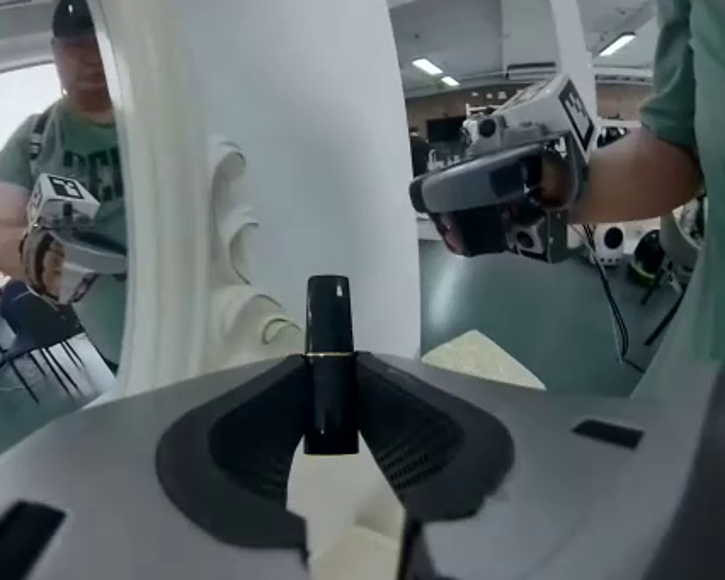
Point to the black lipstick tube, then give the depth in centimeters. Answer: column 329, row 354, 11 cm
